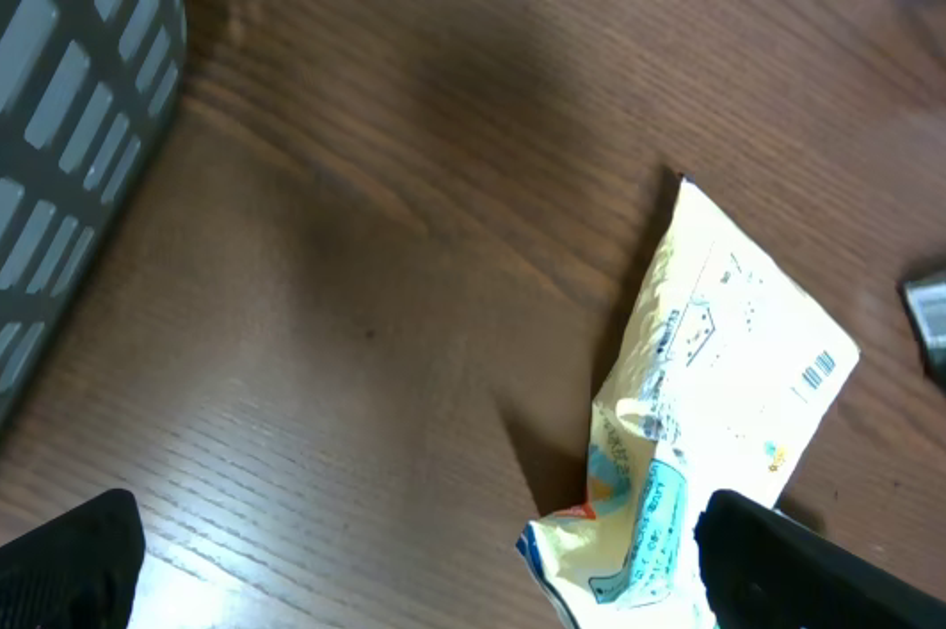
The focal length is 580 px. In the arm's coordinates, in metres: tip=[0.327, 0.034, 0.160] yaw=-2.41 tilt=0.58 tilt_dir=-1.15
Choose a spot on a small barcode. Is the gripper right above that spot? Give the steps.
Small barcode: at (820, 370)
Where the gripper would land: (339, 428)
Gap right in the image: about 0.217 m
Gap up in the image: about 0.027 m
Image right, in the arm's axes = (cos(yaw), sin(yaw)) = (cos(-2.41), sin(-2.41)) = (-0.744, -0.668)
Image up, in the arm's axes = (-sin(yaw), cos(yaw)) = (0.668, -0.744)
Move = gap right * image right + gap up * image up = 0.217 * (-0.744, -0.668) + 0.027 * (0.668, -0.744) = (-0.143, -0.165) m
New position = tip + move = (0.327, 0.034) + (-0.143, -0.165) = (0.184, -0.131) m
Length of the move = sqrt((-0.143)^2 + (-0.165)^2) = 0.218 m
Lined up (within 0.02 m)? 0.218 >= 0.02, so no
